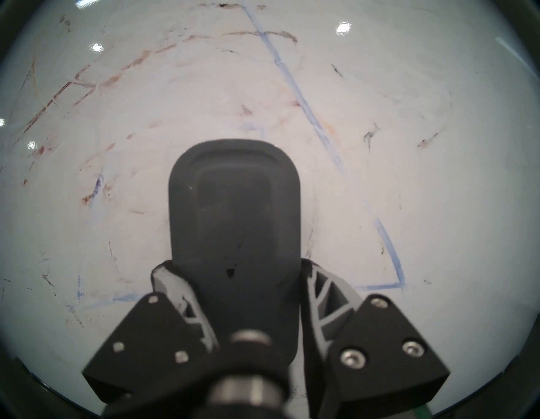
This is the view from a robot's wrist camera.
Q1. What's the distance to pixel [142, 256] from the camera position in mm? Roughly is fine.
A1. 100 mm

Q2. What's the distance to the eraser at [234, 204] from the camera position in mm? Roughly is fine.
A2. 89 mm

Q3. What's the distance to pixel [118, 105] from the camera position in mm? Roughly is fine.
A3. 91 mm

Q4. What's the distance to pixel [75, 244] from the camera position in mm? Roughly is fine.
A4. 95 mm

